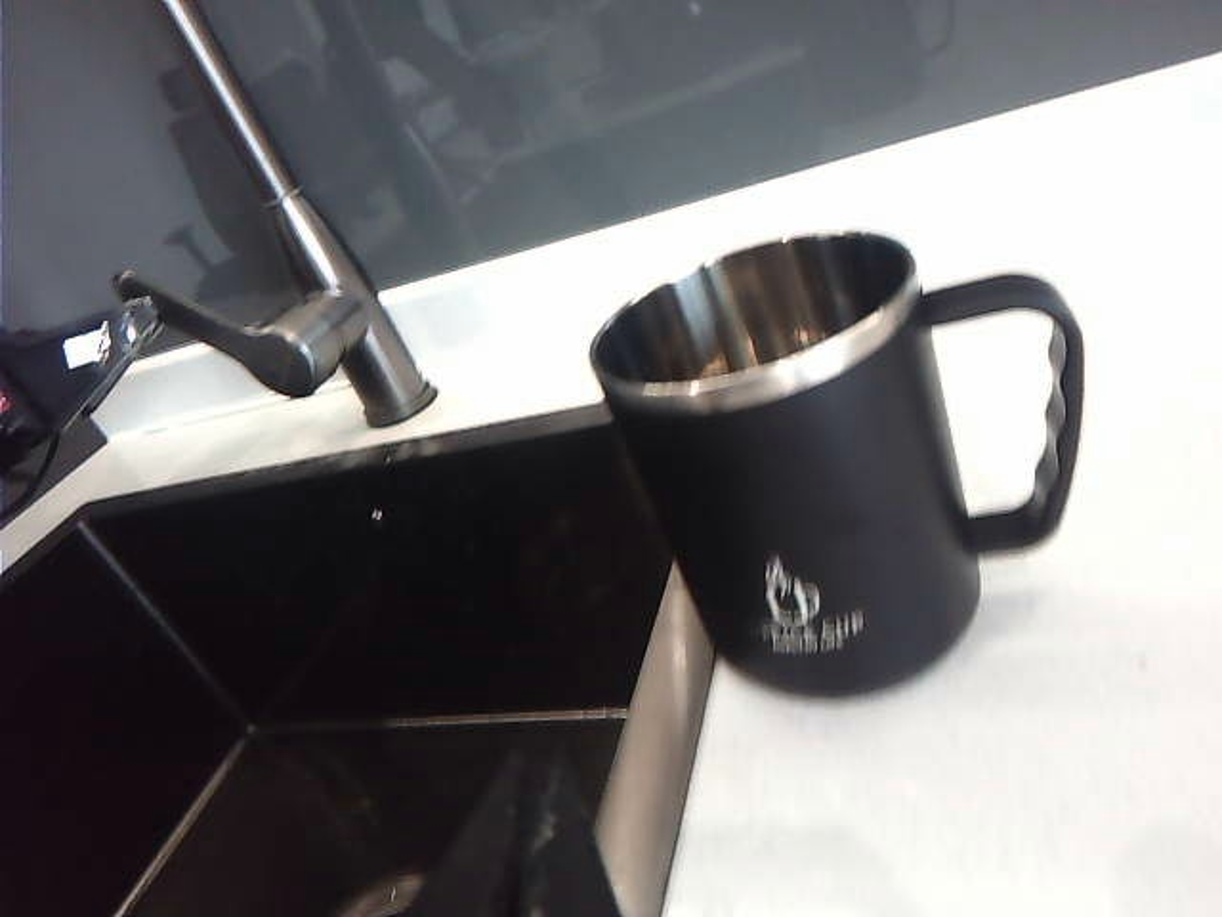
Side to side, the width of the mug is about four inches.
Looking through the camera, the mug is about eight inches away.
